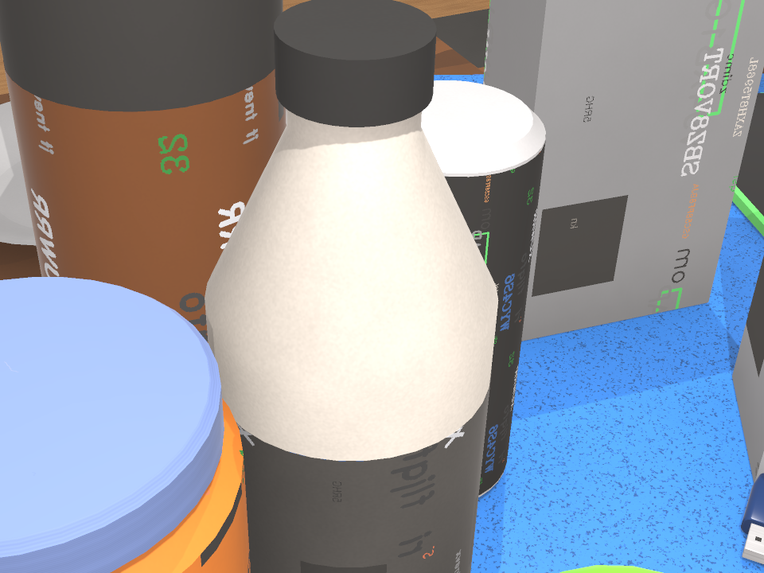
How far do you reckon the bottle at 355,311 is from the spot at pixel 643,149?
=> Approx. 23.5 cm.
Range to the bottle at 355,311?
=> Approx. 21.8 cm.
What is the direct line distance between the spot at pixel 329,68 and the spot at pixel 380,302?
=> Approx. 4.6 cm.
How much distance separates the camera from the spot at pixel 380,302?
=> Approx. 21.9 cm.
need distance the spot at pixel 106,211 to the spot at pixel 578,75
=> Approx. 17.5 cm.
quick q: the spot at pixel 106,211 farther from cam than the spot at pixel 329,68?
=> Yes.
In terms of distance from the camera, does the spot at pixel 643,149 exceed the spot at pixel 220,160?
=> Yes.
